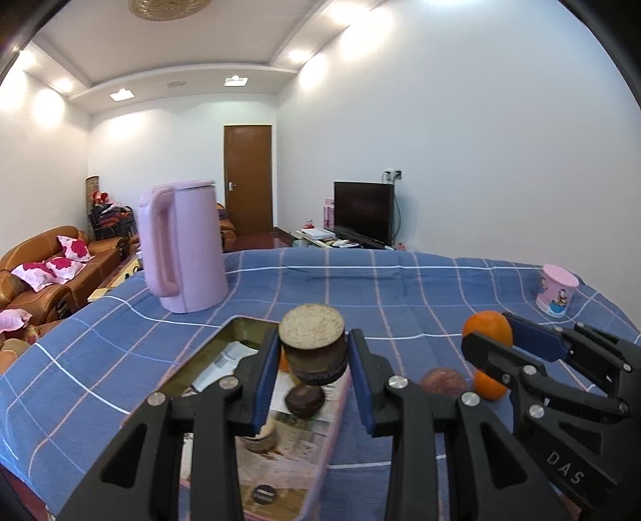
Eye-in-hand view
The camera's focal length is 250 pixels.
camera range to the pink kettle at (184, 249) ... 13.5 in
camera range to the blue checked cloth at (401, 289) ... 16.9 in
camera range to point (378, 478) ... 5.3 in
camera range to point (301, 342) ... 4.2 in
camera range to point (199, 363) ... 8.7 in
camera range to point (463, 207) ... 46.7 in
distant one of point (129, 132), point (157, 221) ... point (129, 132)
point-to-point distance the pink kettle at (184, 249)–point (378, 478) ... 15.0 in
